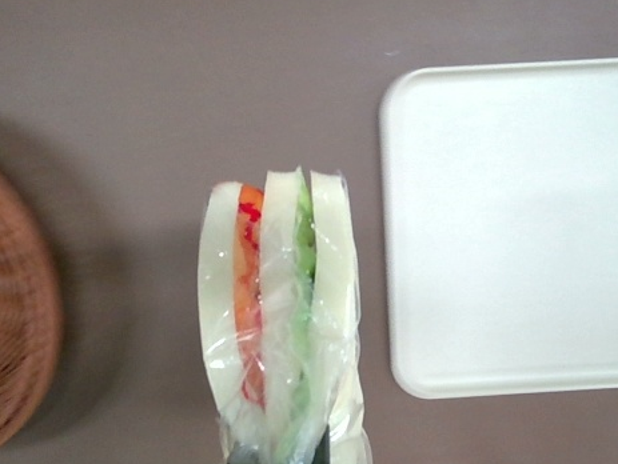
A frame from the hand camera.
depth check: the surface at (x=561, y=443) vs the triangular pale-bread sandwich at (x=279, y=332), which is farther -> The surface at (x=561, y=443).
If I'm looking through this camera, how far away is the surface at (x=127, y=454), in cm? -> 47 cm.
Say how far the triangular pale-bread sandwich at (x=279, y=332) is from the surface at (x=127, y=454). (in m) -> 0.40 m.
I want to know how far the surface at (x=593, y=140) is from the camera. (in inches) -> 15 in.
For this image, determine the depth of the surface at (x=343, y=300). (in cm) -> 16 cm.
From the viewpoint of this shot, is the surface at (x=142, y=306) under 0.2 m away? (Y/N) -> N.
